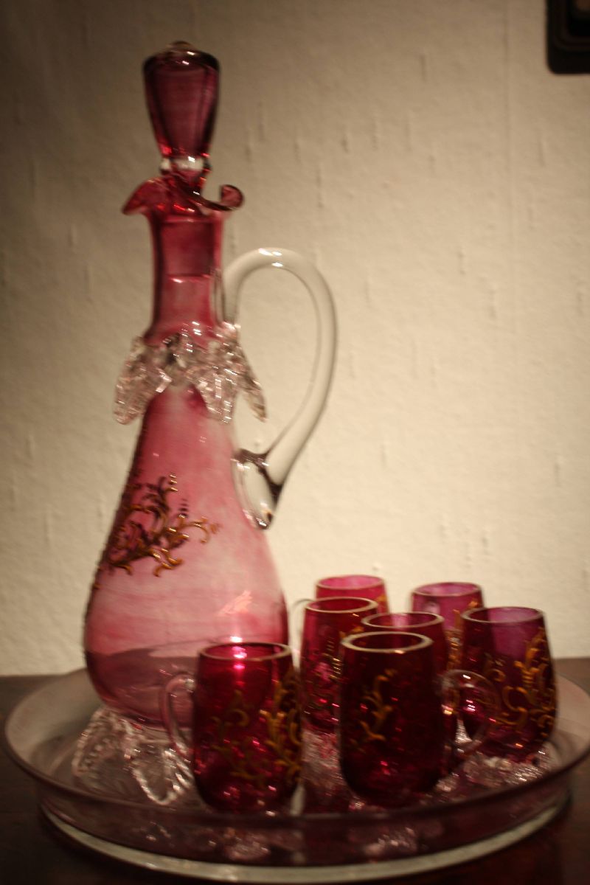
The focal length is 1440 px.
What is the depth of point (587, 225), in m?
0.713
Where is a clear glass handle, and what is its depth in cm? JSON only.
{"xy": [293, 436], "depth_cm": 54.2}
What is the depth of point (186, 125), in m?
0.537
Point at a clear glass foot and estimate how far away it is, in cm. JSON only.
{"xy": [132, 762], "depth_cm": 50.6}
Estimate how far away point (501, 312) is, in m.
0.714
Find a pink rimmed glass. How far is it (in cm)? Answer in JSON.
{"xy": [402, 717], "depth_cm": 45.6}
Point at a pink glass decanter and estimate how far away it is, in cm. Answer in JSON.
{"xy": [185, 425], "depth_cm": 52.6}
